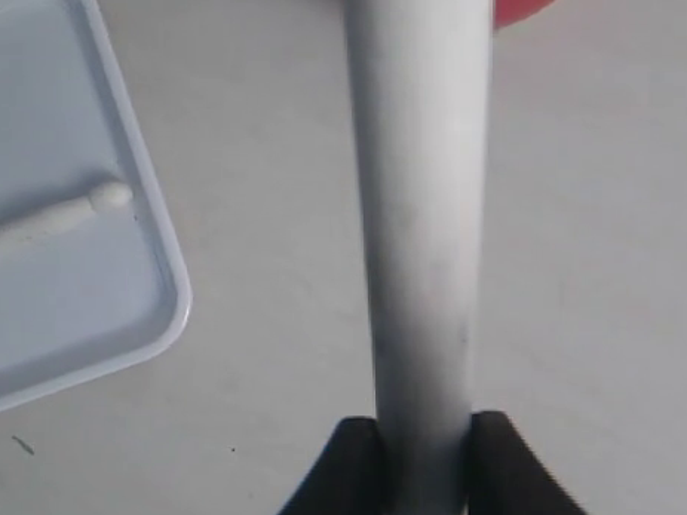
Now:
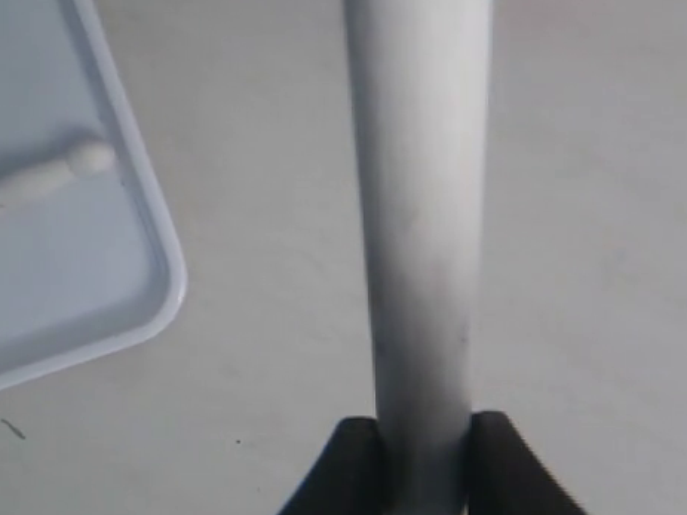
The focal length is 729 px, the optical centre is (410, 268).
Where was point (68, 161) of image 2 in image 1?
[90, 198]
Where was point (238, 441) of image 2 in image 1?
[234, 451]
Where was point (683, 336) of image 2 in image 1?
[629, 346]
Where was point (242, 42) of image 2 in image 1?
[247, 96]
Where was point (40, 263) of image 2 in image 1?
[58, 289]
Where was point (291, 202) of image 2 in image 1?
[287, 233]
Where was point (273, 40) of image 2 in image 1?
[274, 95]
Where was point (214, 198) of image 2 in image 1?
[218, 230]
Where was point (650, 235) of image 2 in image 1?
[598, 259]
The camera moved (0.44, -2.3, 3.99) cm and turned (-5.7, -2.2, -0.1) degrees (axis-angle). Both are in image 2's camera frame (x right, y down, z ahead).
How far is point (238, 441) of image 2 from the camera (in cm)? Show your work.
In image 1: (234, 451)
Lens distortion: small
Corrected for the turn = (234, 451) rotated by (5.7, 2.2, 0.1) degrees = (266, 374)
Shift in y = 374 - 441 = -67 px
Pixels from centre = 374 - 268 = 106 px
Depth = (focal length * move down - pixels from centre * move ahead) / shift = (729 * (-2.3) - 106 * 3.99) / (-67) = (-1676.7 - 422.94) / (-67) = -2099.64 / (-67) = 31.3 cm
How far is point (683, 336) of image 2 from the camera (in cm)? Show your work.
In image 1: (629, 346)
Lens distortion: small
Corrected for the turn = (629, 346) rotated by (5.7, 2.2, 0.1) degrees = (658, 274)
Shift in y = 274 - 336 = -62 px
Pixels from centre = 274 - 268 = 6 px
Depth = (focal length * move down - pixels from centre * move ahead) / shift = (729 * (-2.3) - 6 * 3.99) / (-62) = (-1676.7 - 23.94) / (-62) = -1700.64 / (-62) = 27.4 cm
